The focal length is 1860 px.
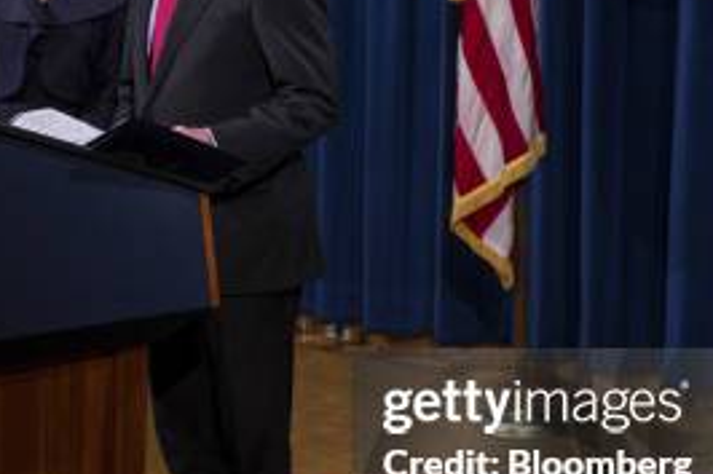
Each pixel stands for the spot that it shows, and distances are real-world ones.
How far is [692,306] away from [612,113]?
623mm

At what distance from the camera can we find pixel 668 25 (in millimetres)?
5423

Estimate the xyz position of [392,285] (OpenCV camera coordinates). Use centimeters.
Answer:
(12, 16, 615)

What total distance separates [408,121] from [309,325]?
0.85 m

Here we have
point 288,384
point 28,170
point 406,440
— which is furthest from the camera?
point 406,440

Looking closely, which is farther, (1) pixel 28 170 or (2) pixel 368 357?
(2) pixel 368 357

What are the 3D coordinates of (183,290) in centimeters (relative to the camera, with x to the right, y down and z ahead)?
(-26, 8, 283)

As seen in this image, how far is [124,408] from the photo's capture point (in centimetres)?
283

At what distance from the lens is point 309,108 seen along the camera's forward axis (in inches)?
121

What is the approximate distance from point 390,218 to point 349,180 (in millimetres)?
235

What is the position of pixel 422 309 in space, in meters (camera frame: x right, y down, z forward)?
(0.21, 0.24, 6.12)

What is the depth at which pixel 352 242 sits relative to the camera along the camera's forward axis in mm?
6297

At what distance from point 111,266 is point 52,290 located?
0.40ft

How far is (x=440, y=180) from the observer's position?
6.00 metres

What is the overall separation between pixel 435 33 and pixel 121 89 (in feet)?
9.18

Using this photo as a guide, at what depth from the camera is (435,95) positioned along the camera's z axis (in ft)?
19.6

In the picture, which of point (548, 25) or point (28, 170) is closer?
point (28, 170)

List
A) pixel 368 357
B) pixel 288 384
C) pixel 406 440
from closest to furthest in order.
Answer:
1. pixel 288 384
2. pixel 406 440
3. pixel 368 357

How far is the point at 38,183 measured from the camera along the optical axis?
2601 millimetres

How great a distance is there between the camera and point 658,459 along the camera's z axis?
481cm

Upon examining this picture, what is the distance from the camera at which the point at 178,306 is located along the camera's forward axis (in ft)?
9.28

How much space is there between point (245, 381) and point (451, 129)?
290 cm

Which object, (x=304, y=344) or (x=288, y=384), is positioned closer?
(x=288, y=384)
